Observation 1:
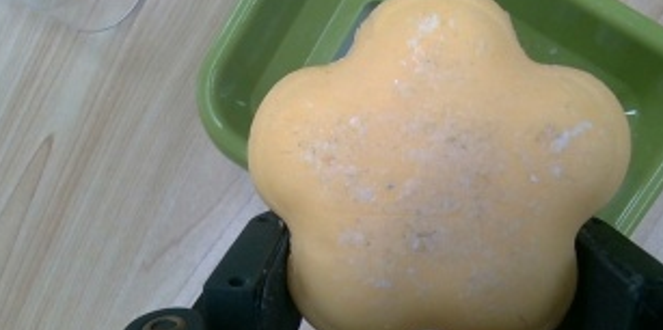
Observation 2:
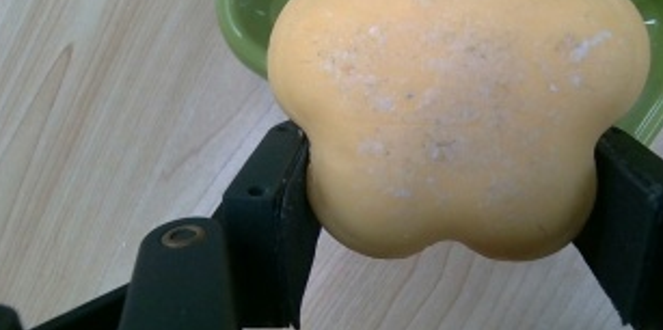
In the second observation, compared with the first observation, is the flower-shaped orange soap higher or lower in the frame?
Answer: Higher
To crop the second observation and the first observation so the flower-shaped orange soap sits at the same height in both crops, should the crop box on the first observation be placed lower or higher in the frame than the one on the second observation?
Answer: Lower
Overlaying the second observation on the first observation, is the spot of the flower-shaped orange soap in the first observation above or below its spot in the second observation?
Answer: Below
